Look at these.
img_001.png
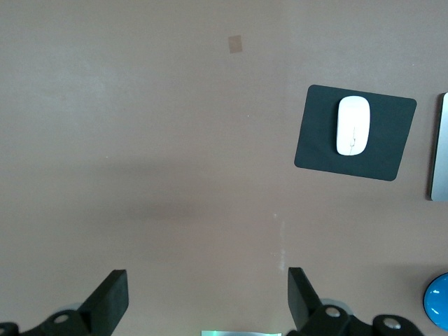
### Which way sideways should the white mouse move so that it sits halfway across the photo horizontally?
Left.

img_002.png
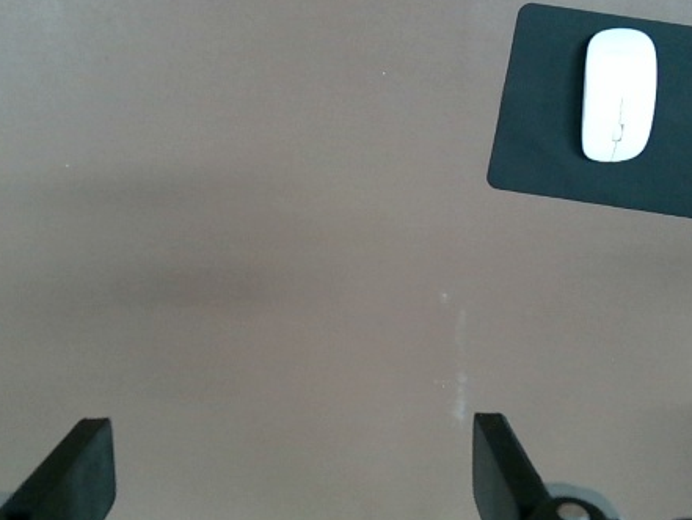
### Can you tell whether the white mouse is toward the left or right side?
Right.

